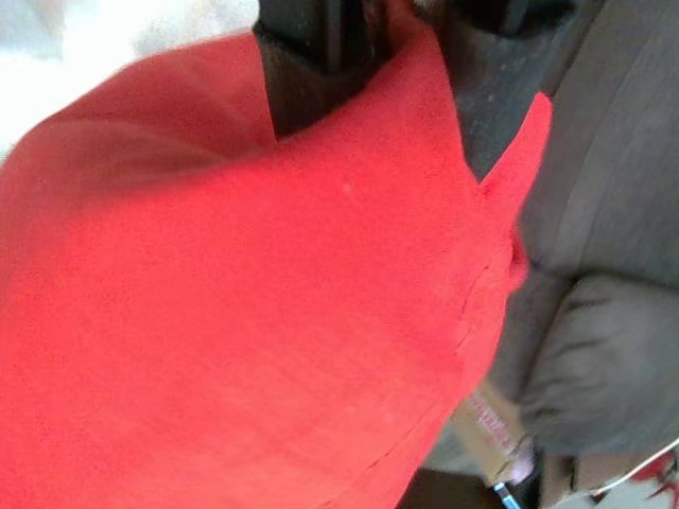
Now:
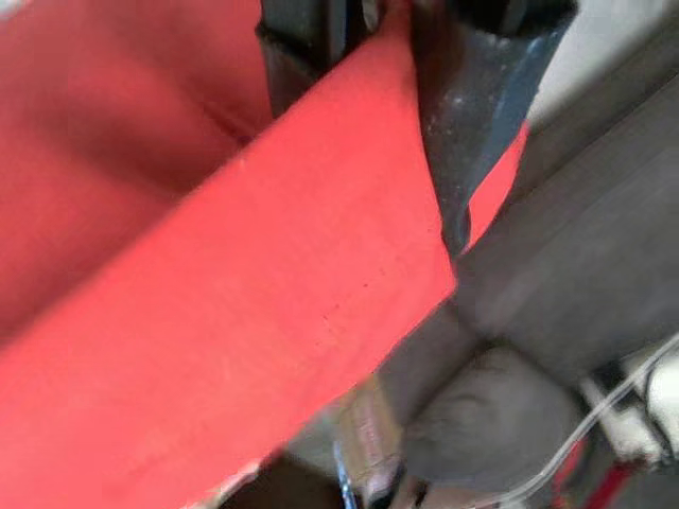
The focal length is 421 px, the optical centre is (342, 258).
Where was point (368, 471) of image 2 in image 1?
[508, 461]
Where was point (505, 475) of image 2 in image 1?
[660, 417]
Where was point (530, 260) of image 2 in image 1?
[579, 169]
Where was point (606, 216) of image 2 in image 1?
[646, 82]
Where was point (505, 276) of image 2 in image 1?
[559, 199]
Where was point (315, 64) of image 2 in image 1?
on the gripper
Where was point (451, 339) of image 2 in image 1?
[530, 291]
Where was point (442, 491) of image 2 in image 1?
[592, 460]
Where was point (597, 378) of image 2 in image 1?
out of view
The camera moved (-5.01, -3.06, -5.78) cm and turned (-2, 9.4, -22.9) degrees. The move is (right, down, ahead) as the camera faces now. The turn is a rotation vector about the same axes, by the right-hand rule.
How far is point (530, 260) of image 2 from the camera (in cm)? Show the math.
In image 1: (579, 169)
Lens distortion: small
Without the rotation = (579, 169) rotated by (2, -9.4, 22.9) degrees = (514, 241)
Disparity in y = 241 - 260 = -19 px
Pixels from centre = 241 - 258 = -17 px
Depth = (focal length * move down - pixels from centre * move ahead) / disparity = (421 * (-3.06) - (-17) * (-5.78)) / (-19) = (-1288.26 - 98.26) / (-19) = -1386.52 / (-19) = 73.0 cm
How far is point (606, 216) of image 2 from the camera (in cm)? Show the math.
In image 1: (646, 82)
Lens distortion: small
Without the rotation = (646, 82) rotated by (2, -9.4, 22.9) degrees = (596, 192)
Disparity in y = 192 - 216 = -24 px
Pixels from centre = 192 - 258 = -66 px
Depth = (focal length * move down - pixels from centre * move ahead) / disparity = (421 * (-3.06) - (-66) * (-5.78)) / (-24) = (-1288.26 - 381.48) / (-24) = -1669.74 / (-24) = 69.6 cm
